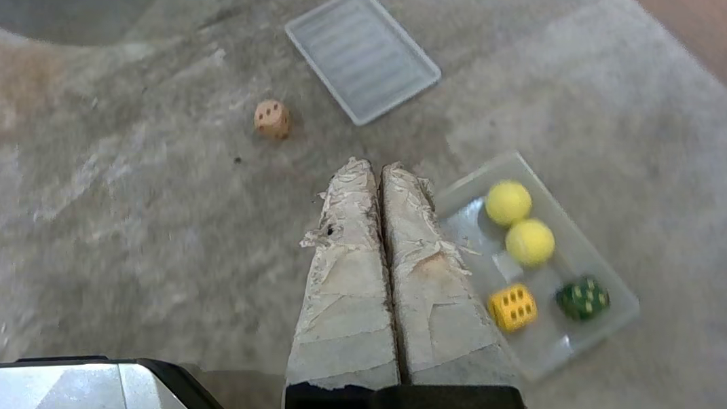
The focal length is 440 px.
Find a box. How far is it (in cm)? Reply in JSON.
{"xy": [608, 328], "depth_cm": 58.9}
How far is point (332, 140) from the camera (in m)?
0.766
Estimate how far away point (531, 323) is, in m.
0.629
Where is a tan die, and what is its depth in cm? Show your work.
Location: (272, 119)
Edge pixels: (272, 100), (272, 138)
Size in pixels = 138 - 100 = 38 px
Physical size ≈ 6.4 cm
Distance = focal length × physical size / size in pixels = 440 × 6.4 / 38 = 74.1 cm
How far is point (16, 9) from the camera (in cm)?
95.5
